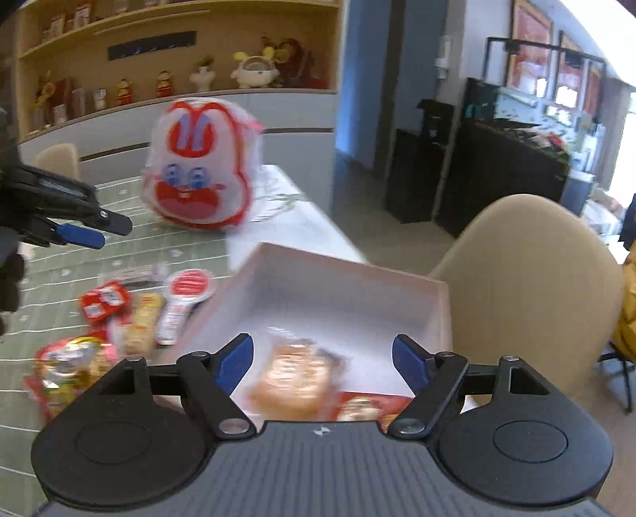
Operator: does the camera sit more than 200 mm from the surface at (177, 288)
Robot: yes
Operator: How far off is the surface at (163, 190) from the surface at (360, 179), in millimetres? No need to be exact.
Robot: 2806 mm
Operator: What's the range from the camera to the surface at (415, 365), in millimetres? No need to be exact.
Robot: 107 mm
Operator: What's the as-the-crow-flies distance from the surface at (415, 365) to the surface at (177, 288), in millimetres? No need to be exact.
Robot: 294 mm
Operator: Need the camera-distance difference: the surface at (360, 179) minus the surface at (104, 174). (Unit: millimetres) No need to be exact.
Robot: 1929 mm
